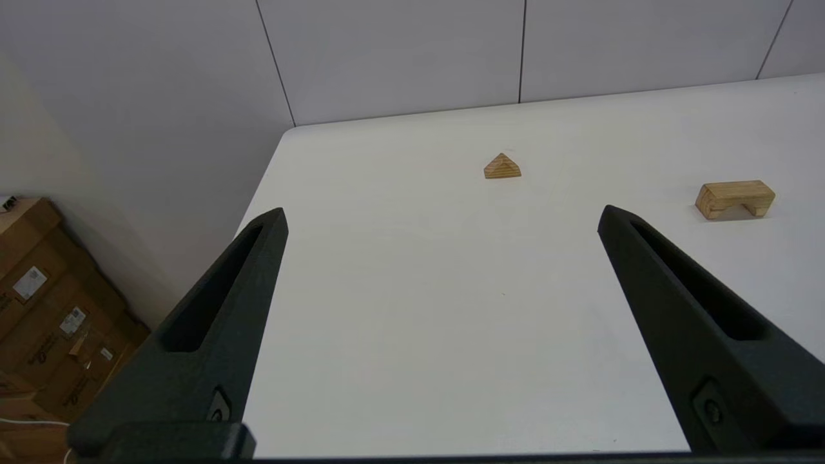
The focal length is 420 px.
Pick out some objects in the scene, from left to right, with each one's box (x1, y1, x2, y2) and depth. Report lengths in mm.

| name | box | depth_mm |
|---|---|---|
| brown cardboard box | [0, 198, 61, 278] | 837 |
| brown cardboard box | [0, 228, 82, 340] | 869 |
| brown cardboard box | [0, 271, 125, 392] | 1013 |
| wooden triangle block | [484, 153, 521, 179] | 552 |
| wooden bridge block | [695, 180, 775, 220] | 442 |

